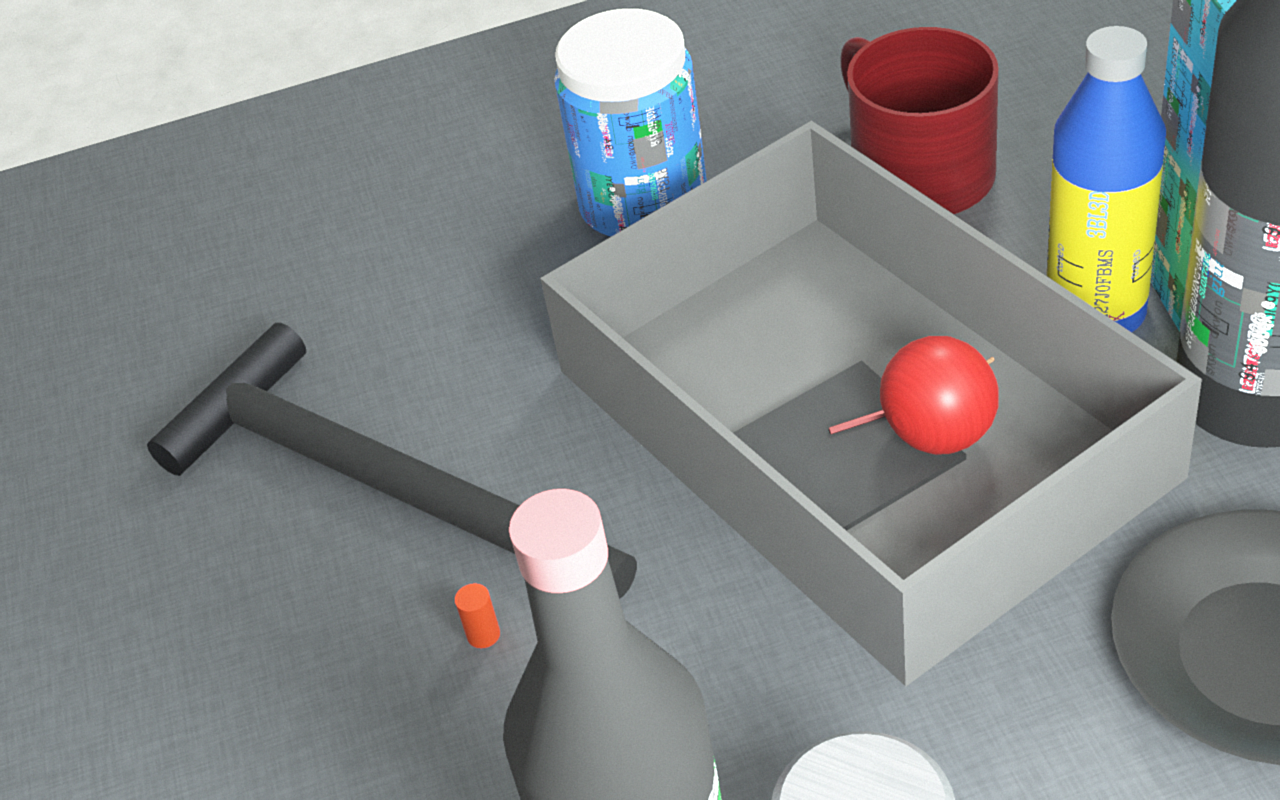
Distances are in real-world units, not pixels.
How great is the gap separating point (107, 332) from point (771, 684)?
1.670 ft

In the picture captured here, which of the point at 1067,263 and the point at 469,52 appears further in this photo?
the point at 469,52

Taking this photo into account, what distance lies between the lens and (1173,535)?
899 mm

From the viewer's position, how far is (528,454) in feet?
3.350

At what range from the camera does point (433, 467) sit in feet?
3.258

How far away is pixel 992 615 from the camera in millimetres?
897

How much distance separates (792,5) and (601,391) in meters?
0.413

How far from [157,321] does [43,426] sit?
0.101 meters

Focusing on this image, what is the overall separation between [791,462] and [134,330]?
440mm

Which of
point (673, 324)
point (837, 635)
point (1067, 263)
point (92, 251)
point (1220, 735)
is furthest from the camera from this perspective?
point (92, 251)

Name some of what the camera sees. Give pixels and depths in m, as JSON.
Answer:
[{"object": "hammer", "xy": [334, 446], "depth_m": 1.012}, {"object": "mug", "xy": [926, 83], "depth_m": 1.150}]

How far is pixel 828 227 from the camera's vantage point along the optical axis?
111.9 centimetres

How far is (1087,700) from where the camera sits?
86.3cm

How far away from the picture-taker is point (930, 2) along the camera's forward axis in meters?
1.278

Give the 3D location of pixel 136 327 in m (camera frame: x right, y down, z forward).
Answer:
(-0.320, -0.046, 1.140)

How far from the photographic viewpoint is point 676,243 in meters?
1.057

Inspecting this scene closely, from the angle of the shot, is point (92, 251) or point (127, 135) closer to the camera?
point (92, 251)

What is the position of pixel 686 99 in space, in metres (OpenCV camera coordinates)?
(0.028, -0.181, 1.079)
